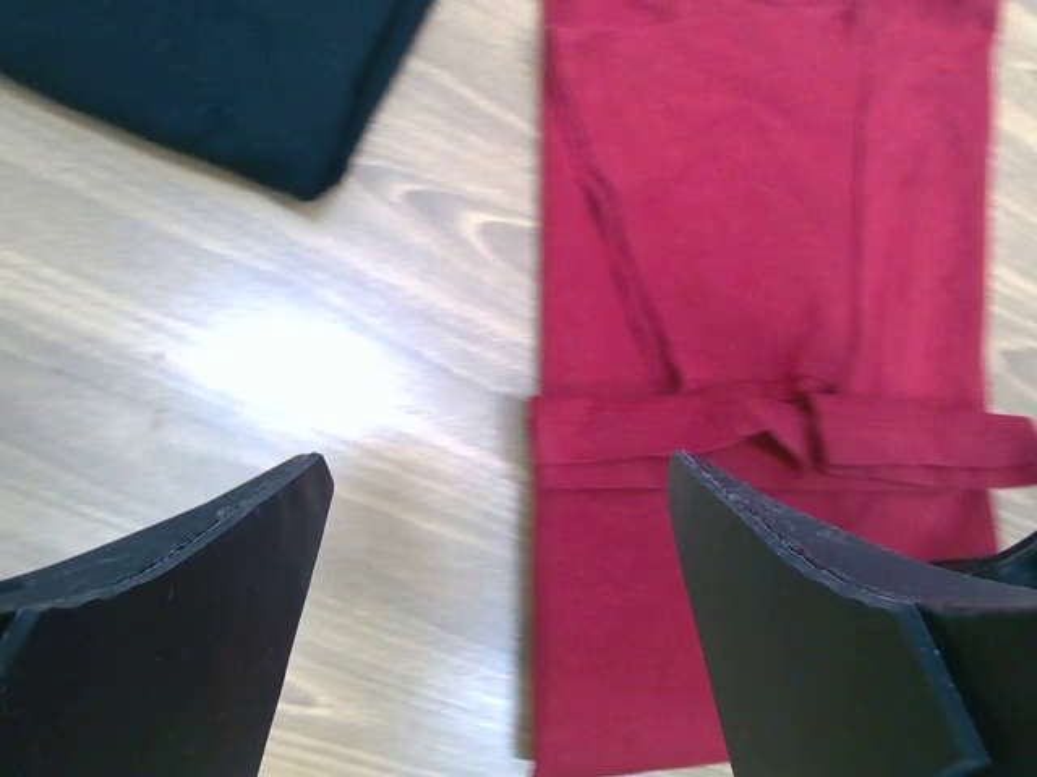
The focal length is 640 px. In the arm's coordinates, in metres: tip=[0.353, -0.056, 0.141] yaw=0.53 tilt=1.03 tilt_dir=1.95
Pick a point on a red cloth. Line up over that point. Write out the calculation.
Red cloth: pixel (765, 169)
Going straight down, the gripper lands at: (436, 471)
Offset right in the image ≈ 0.162 m
Offset up in the image ≈ 0.152 m
Image right, in the arm's axes = (cos(yaw), sin(yaw)) = (cos(0.53), sin(0.53)) = (0.863, 0.506)
Image up, in the arm's axes = (-sin(yaw), cos(yaw)) = (-0.506, 0.863)
Move = offset right × image right + offset up × image up = 0.162 × (0.863, 0.506) + 0.152 × (-0.506, 0.863) = (0.063, 0.213) m
New position = tip + move = (0.353, -0.056) + (0.063, 0.213) = (0.416, 0.157) m
Distance to move = √(0.063² + 0.213²) = 0.222 m
Lined up to begin with (within 0.02 m)? 0.222 ≥ 0.02, so no
